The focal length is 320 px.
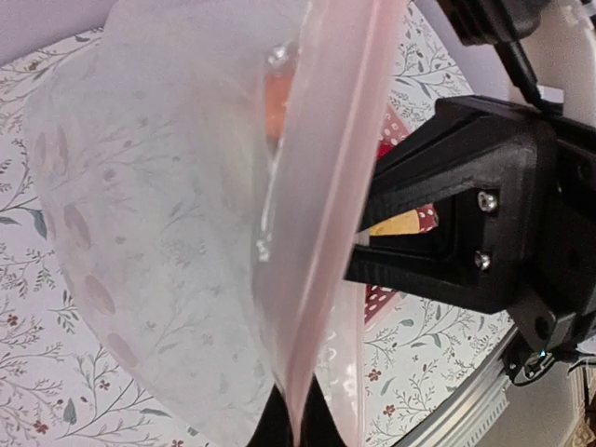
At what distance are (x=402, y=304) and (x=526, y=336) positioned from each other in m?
0.33

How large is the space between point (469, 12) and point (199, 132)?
30.6 cm

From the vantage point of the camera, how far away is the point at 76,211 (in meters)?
0.29

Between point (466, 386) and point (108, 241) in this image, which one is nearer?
point (108, 241)

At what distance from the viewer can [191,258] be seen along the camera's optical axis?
1.071ft

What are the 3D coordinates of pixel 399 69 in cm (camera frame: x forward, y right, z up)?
(49.2, 18.3, 26.1)

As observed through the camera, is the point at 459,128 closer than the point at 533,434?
Yes

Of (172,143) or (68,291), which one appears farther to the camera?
(172,143)

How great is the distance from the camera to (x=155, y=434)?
0.27 m

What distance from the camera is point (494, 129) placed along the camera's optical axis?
0.08 m

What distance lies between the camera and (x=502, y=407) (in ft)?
1.42

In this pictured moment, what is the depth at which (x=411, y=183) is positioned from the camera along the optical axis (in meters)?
0.09

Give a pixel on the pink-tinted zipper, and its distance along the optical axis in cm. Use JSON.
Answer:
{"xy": [321, 242], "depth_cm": 9.8}

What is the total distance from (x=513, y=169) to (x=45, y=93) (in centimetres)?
46.0

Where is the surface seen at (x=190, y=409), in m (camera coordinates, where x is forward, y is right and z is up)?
(0.289, -0.113, -0.205)

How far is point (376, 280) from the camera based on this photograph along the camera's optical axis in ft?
0.34

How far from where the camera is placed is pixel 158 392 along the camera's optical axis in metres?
0.28

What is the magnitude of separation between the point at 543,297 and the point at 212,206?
31.1 cm
